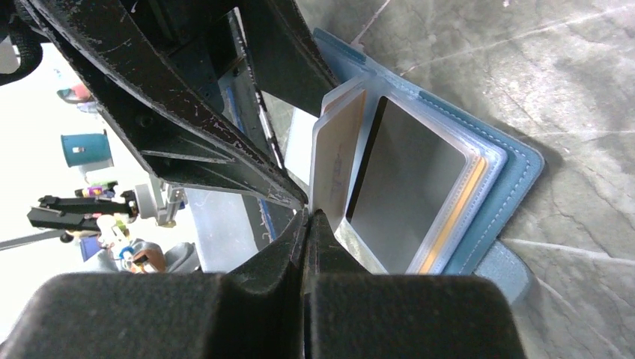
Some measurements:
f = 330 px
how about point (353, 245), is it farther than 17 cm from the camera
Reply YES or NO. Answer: YES
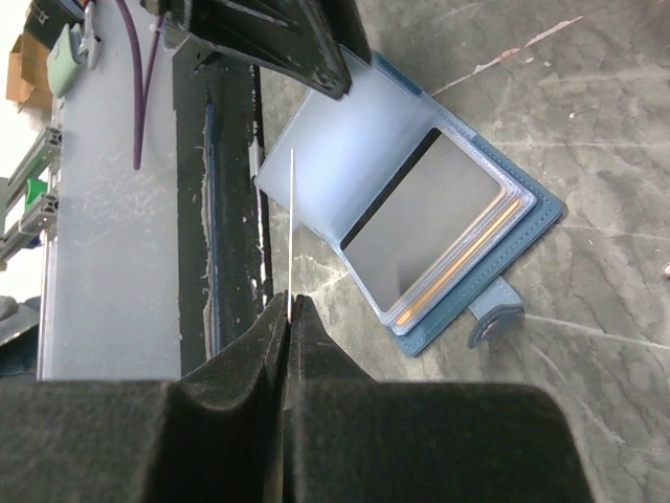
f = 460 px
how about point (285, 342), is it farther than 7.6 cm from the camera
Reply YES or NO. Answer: YES
